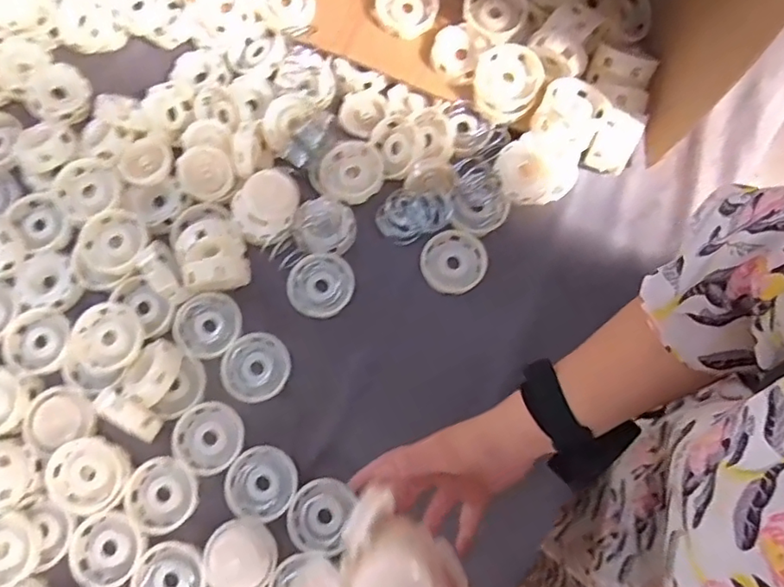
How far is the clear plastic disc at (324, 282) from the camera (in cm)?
54.7
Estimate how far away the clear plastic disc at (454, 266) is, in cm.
55.0
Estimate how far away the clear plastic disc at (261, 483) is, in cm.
50.6
